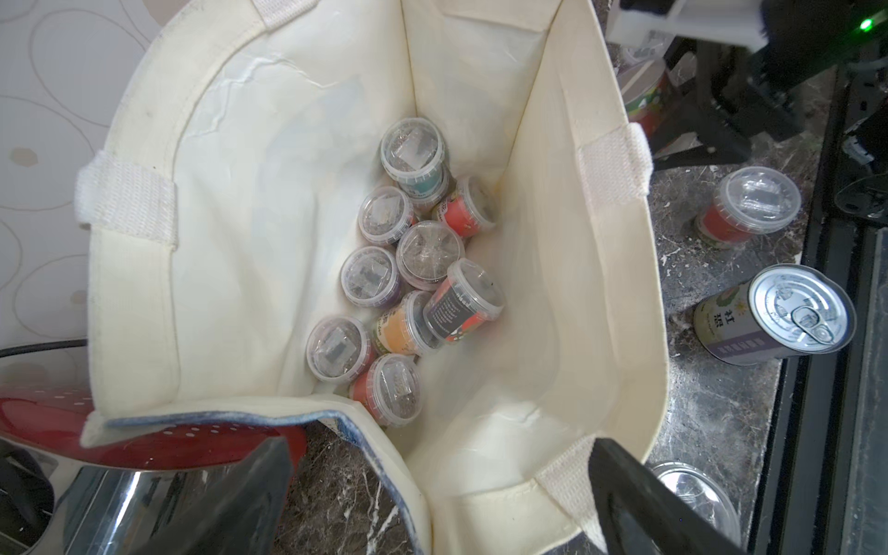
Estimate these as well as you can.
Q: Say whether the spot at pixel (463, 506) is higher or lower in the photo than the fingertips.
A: Lower.
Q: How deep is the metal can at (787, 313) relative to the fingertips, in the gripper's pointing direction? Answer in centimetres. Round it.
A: About 16 cm.
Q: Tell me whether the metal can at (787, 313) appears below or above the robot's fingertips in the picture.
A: Above.
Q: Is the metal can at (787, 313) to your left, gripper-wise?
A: Nope.
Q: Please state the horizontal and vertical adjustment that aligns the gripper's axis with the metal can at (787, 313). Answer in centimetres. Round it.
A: 30 cm right, then 6 cm down.
